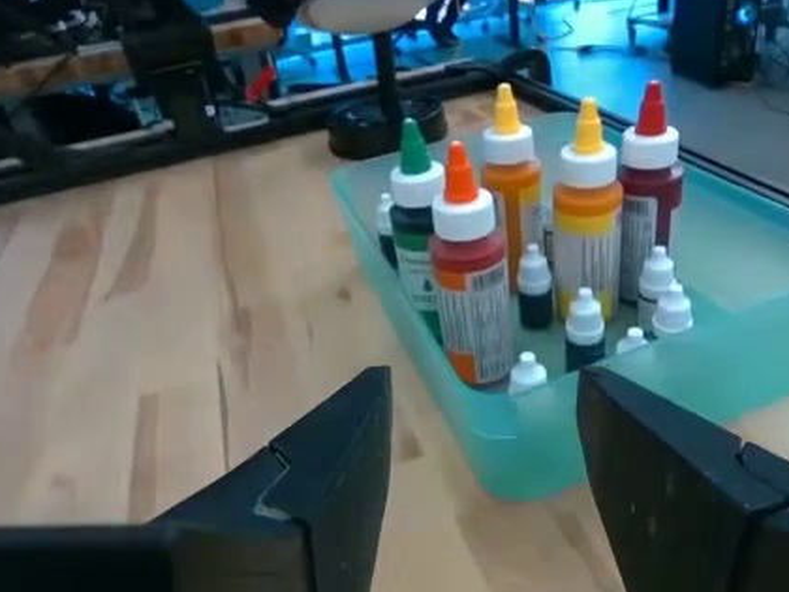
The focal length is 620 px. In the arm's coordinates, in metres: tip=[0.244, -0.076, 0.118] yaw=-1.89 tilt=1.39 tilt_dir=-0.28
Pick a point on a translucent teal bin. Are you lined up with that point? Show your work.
Translucent teal bin: at (773, 271)
Spot straight below the gripper: below the image
Offset right in the image ≈ 0.138 m
Offset up in the image ≈ 0.181 m
Image right, in the arm's axes = (cos(yaw), sin(yaw)) = (cos(-1.89), sin(-1.89)) = (-0.314, -0.949)
Image up, in the arm's axes = (-sin(yaw), cos(yaw)) = (0.949, -0.314)
Move = offset right × image right + offset up × image up = 0.138 × (-0.314, -0.949) + 0.181 × (0.949, -0.314) = (0.128, -0.188) m
Target = tip + move = (0.244, -0.076) + (0.128, -0.188) = (0.372, -0.264) m
Length of the move = √(0.128² + (-0.188)²) = 0.227 m
Lined up (within 0.02 m)? 0.227 ≥ 0.02, so no
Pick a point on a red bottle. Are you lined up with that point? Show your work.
Red bottle: at (652, 170)
Spot straight below the gripper: below the image
Offset right in the image ≈ 0.088 m
Offset up in the image ≈ 0.212 m
Image right, in the arm's axes = (cos(yaw), sin(yaw)) = (cos(-1.89), sin(-1.89)) = (-0.314, -0.949)
Image up, in the arm's axes = (-sin(yaw), cos(yaw)) = (0.949, -0.314)
Move = offset right × image right + offset up × image up = 0.088 × (-0.314, -0.949) + 0.212 × (0.949, -0.314) = (0.174, -0.150) m
Target = tip + move = (0.244, -0.076) + (0.174, -0.150) = (0.418, -0.226) m
Length of the move = √(0.174² + (-0.150)²) = 0.230 m
Lined up (within 0.02 m)? 0.230 ≥ 0.02, so no
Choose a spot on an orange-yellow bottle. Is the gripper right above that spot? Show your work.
Orange-yellow bottle: at (588, 194)
Spot straight below the gripper: below the image
Offset right in the image ≈ 0.053 m
Offset up in the image ≈ 0.197 m
Image right, in the arm's axes = (cos(yaw), sin(yaw)) = (cos(-1.89), sin(-1.89)) = (-0.314, -0.949)
Image up, in the arm's axes = (-sin(yaw), cos(yaw)) = (0.949, -0.314)
Move = offset right × image right + offset up × image up = 0.053 × (-0.314, -0.949) + 0.197 × (0.949, -0.314) = (0.170, -0.112) m
Target = tip + move = (0.244, -0.076) + (0.170, -0.112) = (0.414, -0.188) m
Length of the move = √(0.170² + (-0.112)²) = 0.204 m
Lined up (within 0.02 m)? 0.204 ≥ 0.02, so no
